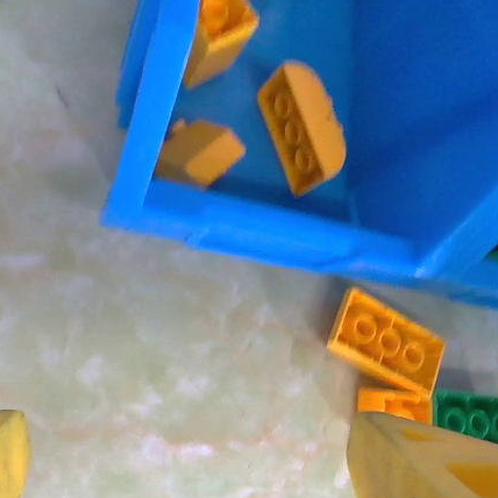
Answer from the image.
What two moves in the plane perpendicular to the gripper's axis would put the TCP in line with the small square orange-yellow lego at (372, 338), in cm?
right by 9.4 cm; down by 7.6 cm
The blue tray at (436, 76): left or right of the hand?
right
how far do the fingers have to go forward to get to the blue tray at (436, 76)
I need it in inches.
~6.6 in
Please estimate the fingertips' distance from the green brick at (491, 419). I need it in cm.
~23.2 cm
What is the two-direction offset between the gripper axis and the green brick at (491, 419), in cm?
right by 16.5 cm; down by 12.2 cm
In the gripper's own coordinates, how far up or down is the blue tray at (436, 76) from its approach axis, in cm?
up by 4.5 cm
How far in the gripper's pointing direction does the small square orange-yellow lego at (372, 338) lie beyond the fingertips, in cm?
~11.9 cm
